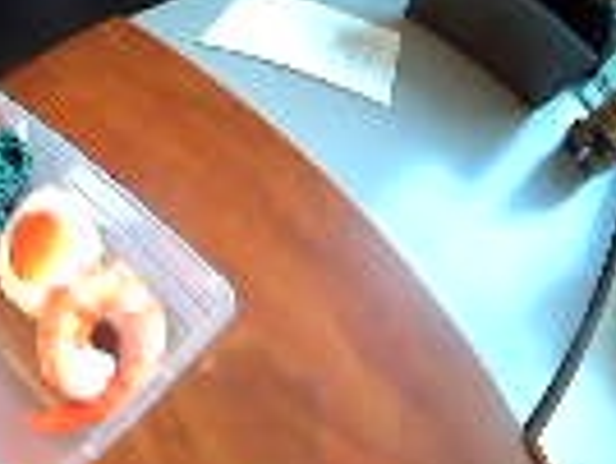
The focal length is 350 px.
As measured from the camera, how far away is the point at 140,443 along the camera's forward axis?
0.243 metres

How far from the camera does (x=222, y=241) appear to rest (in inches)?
13.98

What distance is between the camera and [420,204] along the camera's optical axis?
1.479 ft

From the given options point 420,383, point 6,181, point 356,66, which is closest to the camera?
point 6,181

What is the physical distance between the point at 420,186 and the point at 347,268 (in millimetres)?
166

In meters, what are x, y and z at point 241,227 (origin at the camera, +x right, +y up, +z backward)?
(-0.069, 0.006, -0.368)

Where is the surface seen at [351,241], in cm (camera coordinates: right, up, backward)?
(4.8, -0.9, -39.7)

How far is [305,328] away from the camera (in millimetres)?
338

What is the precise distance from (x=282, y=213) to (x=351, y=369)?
0.179m

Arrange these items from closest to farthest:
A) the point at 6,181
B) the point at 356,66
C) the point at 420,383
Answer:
the point at 6,181 < the point at 420,383 < the point at 356,66

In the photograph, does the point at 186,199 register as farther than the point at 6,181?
Yes

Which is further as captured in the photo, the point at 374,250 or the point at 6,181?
the point at 374,250

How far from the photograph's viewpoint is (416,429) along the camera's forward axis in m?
0.325

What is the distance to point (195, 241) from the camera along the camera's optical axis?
34.7cm

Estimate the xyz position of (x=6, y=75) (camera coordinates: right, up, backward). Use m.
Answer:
(-0.426, 0.283, -0.398)

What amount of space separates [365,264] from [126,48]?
17.90 inches

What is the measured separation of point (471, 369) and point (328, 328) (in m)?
0.179

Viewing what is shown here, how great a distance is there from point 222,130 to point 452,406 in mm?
407

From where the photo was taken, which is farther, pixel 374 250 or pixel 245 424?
pixel 374 250

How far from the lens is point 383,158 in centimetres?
46.7

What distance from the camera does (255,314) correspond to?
329 mm

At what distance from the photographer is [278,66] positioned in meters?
0.501

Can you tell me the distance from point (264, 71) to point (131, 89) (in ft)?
0.601
